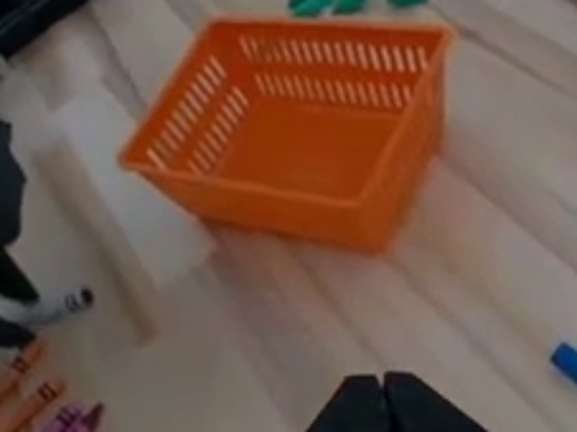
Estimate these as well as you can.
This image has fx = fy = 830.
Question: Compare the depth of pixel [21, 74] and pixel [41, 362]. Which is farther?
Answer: Pixel [21, 74] lies farther out.

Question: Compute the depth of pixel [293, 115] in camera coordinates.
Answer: Looks like 19.3 inches.

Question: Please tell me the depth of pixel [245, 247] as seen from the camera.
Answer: Approximately 17.6 inches.

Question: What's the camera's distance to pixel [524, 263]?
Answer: 14.8 inches.

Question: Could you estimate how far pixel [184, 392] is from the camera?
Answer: Close to 15.9 inches.

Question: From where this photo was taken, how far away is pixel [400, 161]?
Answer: Close to 15.5 inches.

